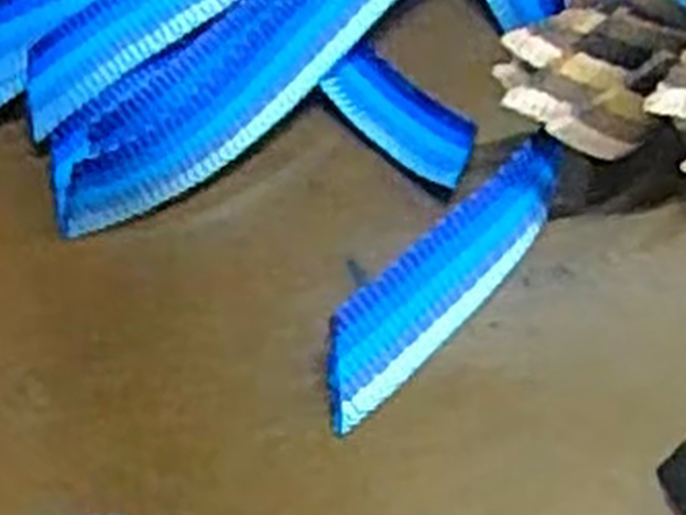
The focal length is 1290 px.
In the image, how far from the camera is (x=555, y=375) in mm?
320

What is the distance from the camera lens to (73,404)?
33.1 cm

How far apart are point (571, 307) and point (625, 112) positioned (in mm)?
52

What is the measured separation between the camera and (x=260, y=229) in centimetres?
36.3

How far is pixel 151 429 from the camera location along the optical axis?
326 millimetres

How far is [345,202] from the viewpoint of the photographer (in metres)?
0.364

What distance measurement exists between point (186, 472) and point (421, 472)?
57 millimetres

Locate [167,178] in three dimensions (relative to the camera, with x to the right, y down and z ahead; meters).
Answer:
(-0.046, -0.021, 0.351)

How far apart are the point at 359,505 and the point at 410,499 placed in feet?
0.040

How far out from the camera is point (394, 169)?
366mm

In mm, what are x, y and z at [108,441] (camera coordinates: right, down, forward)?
(-58, 46, 325)

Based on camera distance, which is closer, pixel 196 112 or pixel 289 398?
pixel 289 398

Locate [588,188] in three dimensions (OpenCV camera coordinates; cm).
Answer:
(6.7, -1.9, 34.9)

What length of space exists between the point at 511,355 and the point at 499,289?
0.060ft

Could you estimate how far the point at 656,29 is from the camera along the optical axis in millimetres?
316

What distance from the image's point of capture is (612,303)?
1.082ft

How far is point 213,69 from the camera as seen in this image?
0.357 meters

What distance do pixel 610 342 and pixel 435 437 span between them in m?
0.052

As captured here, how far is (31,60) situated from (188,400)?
0.112m
